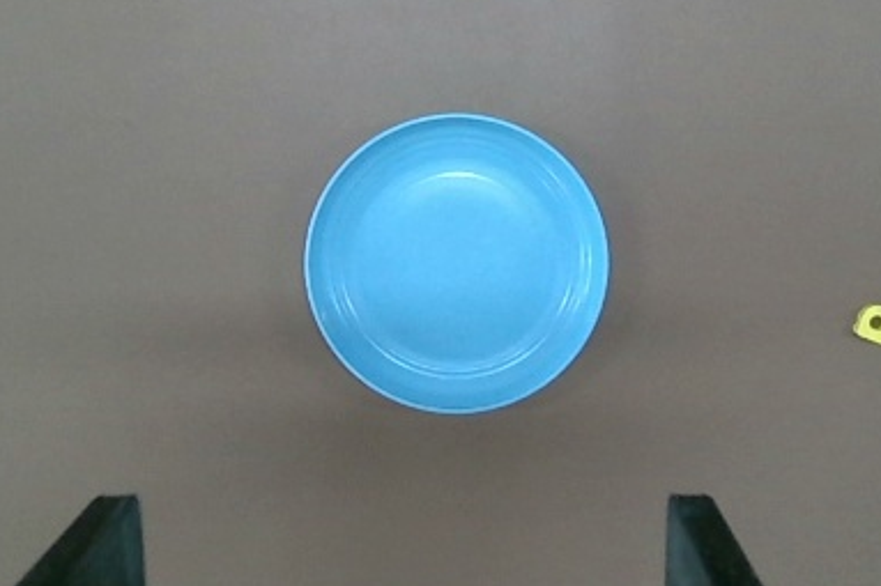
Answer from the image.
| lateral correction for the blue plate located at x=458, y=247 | Right 0.007 m |
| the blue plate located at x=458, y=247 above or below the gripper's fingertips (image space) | Above |
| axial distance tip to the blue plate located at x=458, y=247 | 0.432 m |
